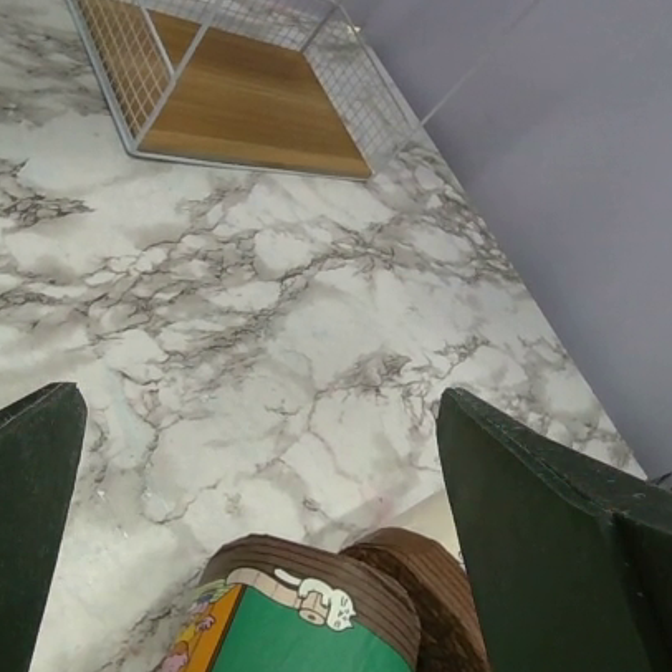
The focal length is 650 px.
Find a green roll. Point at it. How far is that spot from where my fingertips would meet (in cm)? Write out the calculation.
Where the fingertips would meet: at (251, 404), depth: about 14.9 cm
Green roll: at (295, 628), depth: about 28.2 cm
Ahead = object depth - fingertip depth = 28.2 - 14.9 = 13.3 cm
Right of the fingertips: about 1.3 cm
Down from the fingertips: about 11.5 cm
Total distance = sqrt(ahead^2 + right^2 + down^2) = sqrt(13.3^2 + 1.3^2 + 11.5^2) = 17.6 cm
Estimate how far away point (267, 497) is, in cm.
42.9
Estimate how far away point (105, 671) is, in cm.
32.0
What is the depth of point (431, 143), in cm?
88.8
